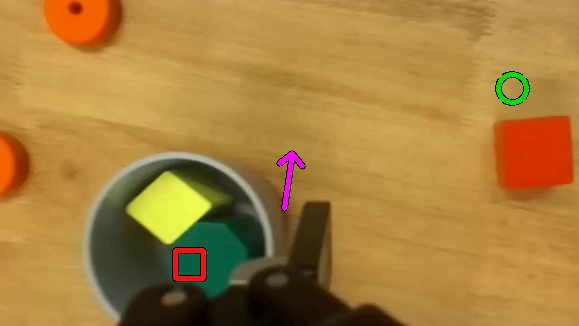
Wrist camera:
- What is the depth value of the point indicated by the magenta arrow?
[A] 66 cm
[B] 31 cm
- B
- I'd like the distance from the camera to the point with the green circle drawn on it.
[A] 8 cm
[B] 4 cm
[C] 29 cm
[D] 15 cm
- C
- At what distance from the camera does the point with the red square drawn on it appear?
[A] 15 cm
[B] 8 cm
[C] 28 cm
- C
